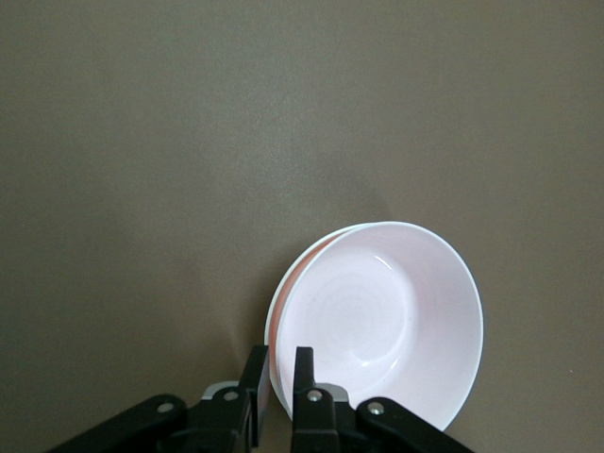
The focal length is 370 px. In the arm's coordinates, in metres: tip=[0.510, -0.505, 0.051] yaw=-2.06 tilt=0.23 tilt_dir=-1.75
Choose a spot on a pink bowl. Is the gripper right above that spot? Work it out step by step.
Pink bowl: at (377, 322)
Spot straight below the gripper: (281, 368)
Offset right in the picture ≈ 0.067 m
Offset up in the picture ≈ 0.003 m
Picture right, in the arm's axes = (cos(yaw), sin(yaw)) = (cos(-2.06), sin(-2.06)) = (-0.470, -0.883)
Picture up, in the arm's axes = (-sin(yaw), cos(yaw)) = (0.883, -0.470)
Move = offset right * picture right + offset up * picture up = 0.067 * (-0.470, -0.883) + 0.003 * (0.883, -0.470) = (-0.029, -0.061) m
New position = tip + move = (0.510, -0.505) + (-0.029, -0.061) = (0.481, -0.566) m
Distance to move = sqrt((-0.029)^2 + (-0.061)^2) = 0.068 m
Lined up (within 0.02 m)? 0.068 >= 0.02, so no
